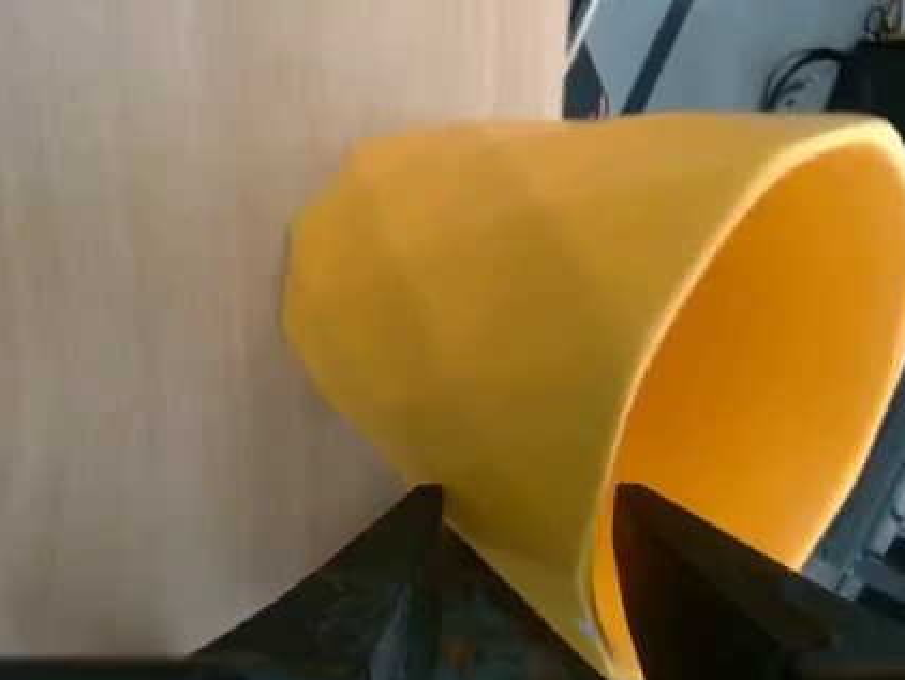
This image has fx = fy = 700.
how much to nudge the hand left or right for the pale wooden board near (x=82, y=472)
I need it in centimetres.
Answer: 8.9 cm left
Distance from the jaw tips to the pale wooden board along the approach axis, in centimetres?
Answer: 2.9 cm
